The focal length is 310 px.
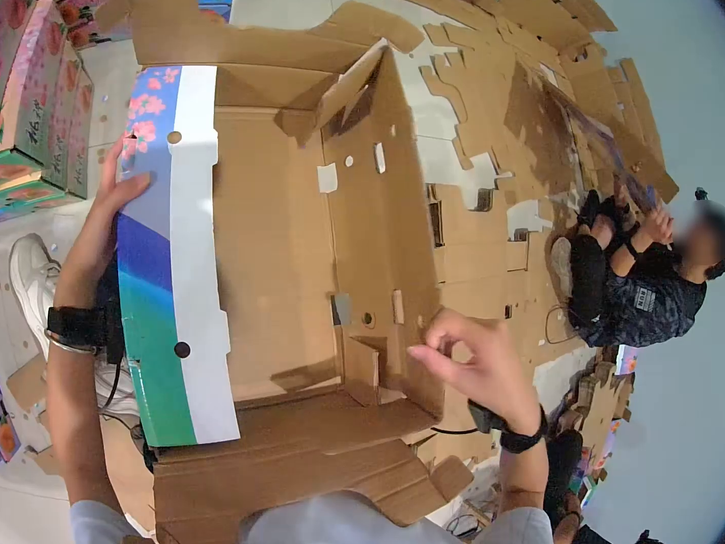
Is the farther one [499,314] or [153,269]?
[499,314]

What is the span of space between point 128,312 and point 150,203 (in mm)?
99

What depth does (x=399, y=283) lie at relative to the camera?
36.0cm

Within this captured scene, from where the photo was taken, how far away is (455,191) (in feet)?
2.30

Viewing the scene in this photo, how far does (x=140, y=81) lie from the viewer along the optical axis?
21.8 cm

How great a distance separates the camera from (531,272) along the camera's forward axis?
2.927ft

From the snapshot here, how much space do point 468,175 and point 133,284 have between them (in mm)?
789

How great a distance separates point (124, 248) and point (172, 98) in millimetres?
158

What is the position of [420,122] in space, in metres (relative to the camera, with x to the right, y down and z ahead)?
(0.152, -0.365, 0.701)

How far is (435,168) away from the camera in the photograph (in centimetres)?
71.2

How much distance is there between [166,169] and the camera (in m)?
0.23

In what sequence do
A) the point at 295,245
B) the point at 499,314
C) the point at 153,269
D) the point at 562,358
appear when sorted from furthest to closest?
the point at 562,358
the point at 499,314
the point at 295,245
the point at 153,269

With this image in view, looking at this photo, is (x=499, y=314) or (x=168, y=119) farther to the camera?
(x=499, y=314)

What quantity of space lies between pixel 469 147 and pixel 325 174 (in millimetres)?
557

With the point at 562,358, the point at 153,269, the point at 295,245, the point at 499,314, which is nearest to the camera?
the point at 153,269

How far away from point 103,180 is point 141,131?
2.36 inches

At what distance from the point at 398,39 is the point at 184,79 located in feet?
0.74

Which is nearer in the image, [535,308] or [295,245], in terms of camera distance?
[295,245]

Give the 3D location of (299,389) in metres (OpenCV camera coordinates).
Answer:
(-0.075, 0.147, 0.364)

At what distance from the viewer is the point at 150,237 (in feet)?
0.74

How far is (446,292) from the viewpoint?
0.70 m

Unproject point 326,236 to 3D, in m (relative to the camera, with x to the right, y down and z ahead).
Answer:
(-0.046, -0.045, 0.399)

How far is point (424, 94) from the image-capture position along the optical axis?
70.6cm
